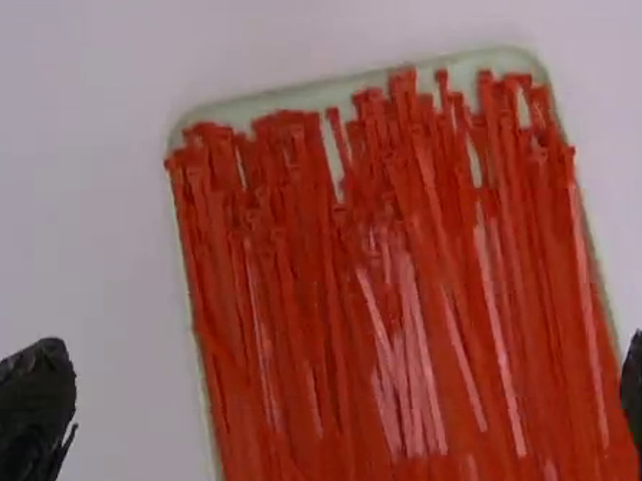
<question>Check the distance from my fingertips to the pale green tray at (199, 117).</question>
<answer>313 mm</answer>
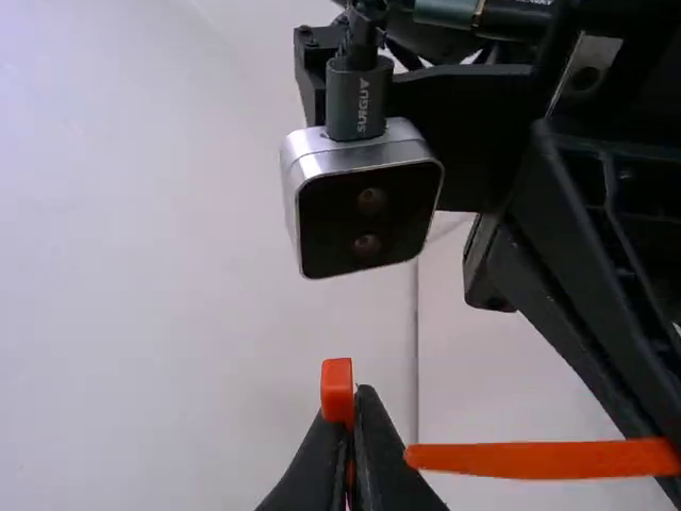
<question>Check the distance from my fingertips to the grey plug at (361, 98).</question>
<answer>75 mm</answer>
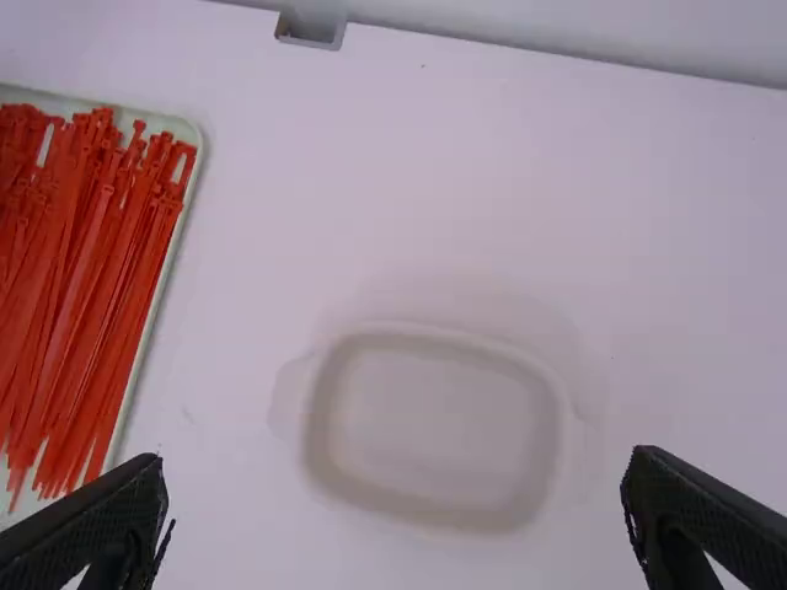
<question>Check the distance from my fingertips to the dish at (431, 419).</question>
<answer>294 mm</answer>
